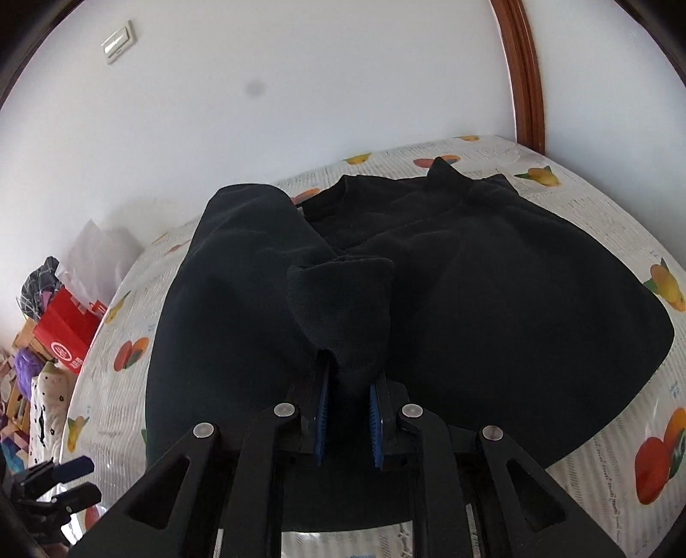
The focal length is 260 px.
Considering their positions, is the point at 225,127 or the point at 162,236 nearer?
the point at 225,127

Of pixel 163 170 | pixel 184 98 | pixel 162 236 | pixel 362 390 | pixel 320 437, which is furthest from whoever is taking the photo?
pixel 162 236

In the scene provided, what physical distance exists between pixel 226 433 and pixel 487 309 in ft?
0.524

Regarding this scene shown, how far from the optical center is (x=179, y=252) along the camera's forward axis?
0.419 m

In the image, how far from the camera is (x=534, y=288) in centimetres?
15.5

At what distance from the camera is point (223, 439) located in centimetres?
6.5

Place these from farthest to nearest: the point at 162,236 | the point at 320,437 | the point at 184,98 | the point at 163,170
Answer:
the point at 162,236 > the point at 163,170 > the point at 184,98 > the point at 320,437

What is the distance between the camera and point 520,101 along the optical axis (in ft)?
1.293

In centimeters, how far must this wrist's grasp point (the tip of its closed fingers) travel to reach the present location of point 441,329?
6.4

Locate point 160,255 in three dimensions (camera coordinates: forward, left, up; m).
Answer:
(0.446, 0.392, 0.075)

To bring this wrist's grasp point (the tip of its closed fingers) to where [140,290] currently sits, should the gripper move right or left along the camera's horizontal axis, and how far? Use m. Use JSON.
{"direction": "left", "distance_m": 0.378}

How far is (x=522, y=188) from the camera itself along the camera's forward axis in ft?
0.917

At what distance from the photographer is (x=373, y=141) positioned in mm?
486

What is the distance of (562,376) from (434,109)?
549 millimetres

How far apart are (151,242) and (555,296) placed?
785 mm

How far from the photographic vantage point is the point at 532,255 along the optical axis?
0.176 m

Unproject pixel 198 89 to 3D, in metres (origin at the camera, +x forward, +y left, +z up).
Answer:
(0.339, 0.293, 0.396)

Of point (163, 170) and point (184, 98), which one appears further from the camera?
point (163, 170)

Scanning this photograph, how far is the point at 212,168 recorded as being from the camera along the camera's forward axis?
465 millimetres

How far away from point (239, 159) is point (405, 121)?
35.4 centimetres

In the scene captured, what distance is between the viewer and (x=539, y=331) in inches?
5.48

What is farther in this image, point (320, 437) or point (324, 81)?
point (324, 81)

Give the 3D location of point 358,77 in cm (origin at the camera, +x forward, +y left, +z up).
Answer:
(38.6, -2.1, 41.2)

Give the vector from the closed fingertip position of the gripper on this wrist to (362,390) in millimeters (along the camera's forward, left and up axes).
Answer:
(-28, -5, -3)

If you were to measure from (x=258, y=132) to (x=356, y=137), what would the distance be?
0.200 metres

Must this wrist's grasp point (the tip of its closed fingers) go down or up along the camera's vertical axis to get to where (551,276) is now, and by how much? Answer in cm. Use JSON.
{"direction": "up", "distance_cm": 4.8}

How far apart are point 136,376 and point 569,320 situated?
1.408 ft
